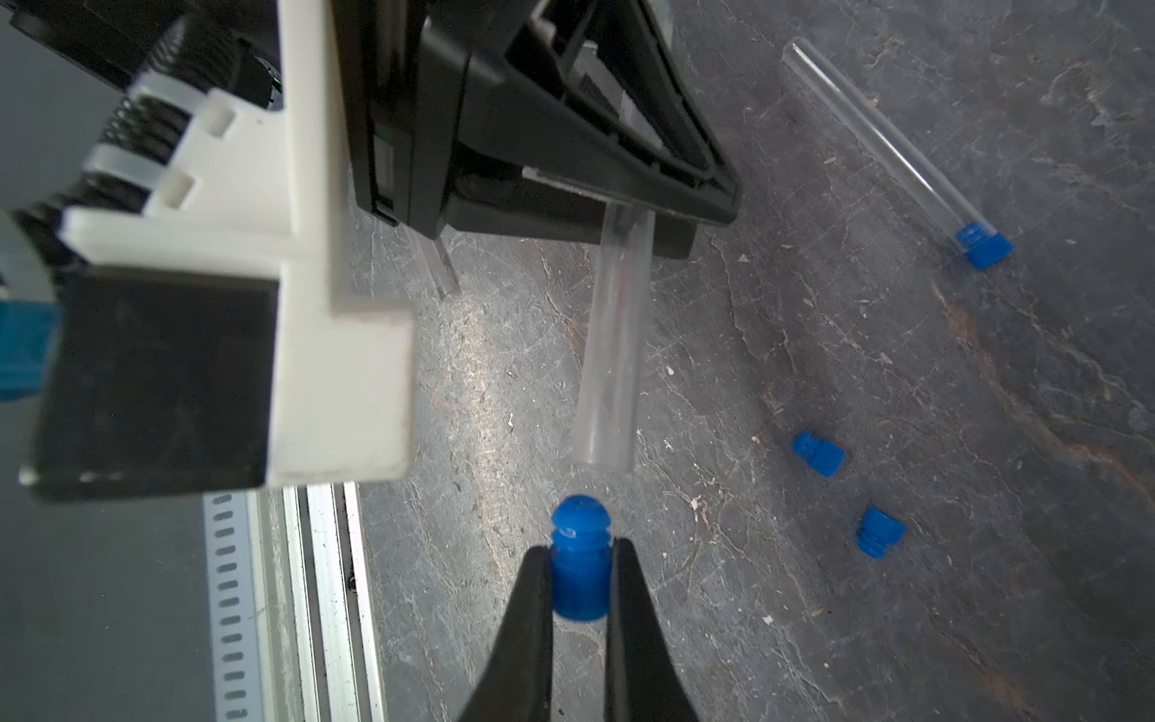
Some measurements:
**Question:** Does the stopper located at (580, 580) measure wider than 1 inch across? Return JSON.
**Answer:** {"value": false}

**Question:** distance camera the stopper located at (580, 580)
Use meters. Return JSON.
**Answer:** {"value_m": 0.087}

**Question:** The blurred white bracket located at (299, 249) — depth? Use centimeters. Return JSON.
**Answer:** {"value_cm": 5.9}

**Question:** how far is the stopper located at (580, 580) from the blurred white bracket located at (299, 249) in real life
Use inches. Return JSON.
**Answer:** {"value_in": 3.1}

